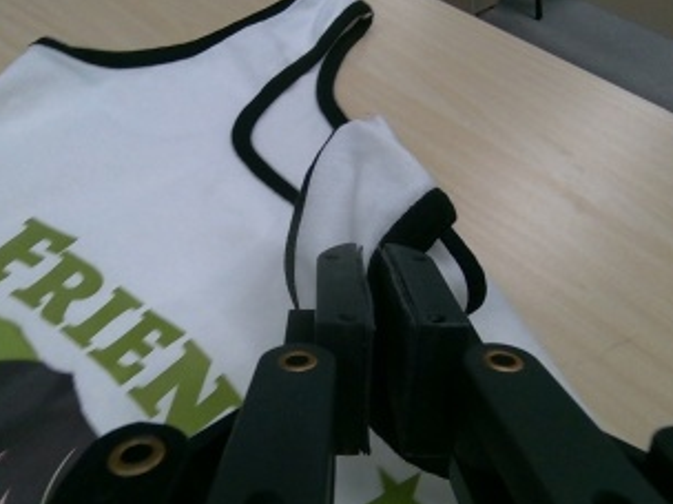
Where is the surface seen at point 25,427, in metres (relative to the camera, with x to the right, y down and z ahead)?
(-0.088, 0.050, 0.133)

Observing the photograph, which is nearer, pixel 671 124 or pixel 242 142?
pixel 242 142

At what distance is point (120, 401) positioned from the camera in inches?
5.54

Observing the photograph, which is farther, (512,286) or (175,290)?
(512,286)

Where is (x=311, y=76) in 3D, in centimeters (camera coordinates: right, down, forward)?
(-1.4, -9.6, 26.3)

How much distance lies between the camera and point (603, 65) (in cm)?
176.2

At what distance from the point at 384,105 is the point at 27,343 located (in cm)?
19.6

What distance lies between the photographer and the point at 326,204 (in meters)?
0.151

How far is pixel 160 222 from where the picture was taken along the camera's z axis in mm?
185

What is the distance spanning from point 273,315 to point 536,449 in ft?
0.398

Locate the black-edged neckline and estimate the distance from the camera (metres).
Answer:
[191, 45], 0.263 metres

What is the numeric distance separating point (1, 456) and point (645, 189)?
28.5 centimetres

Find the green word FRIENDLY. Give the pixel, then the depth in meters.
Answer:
[94, 308], 0.159 meters

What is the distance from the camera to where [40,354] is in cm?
14.6

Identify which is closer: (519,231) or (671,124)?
(519,231)

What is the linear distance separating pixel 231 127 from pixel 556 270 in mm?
158

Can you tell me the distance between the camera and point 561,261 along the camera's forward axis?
0.205 metres

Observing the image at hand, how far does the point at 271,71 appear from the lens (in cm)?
26.0

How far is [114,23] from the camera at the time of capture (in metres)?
0.274
